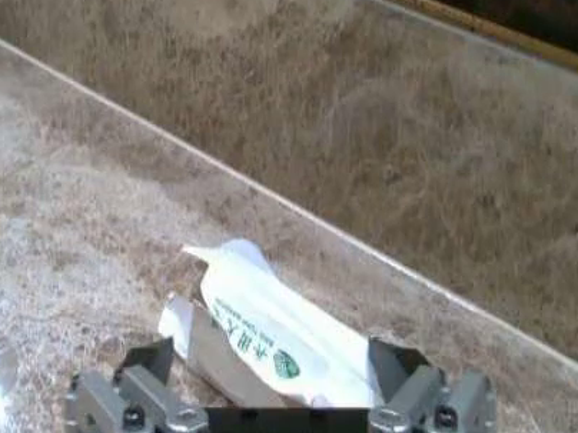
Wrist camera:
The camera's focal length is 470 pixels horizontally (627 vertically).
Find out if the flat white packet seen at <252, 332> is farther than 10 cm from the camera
Yes.
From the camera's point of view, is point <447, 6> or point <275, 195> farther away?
point <275, 195>
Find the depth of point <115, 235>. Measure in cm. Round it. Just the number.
29
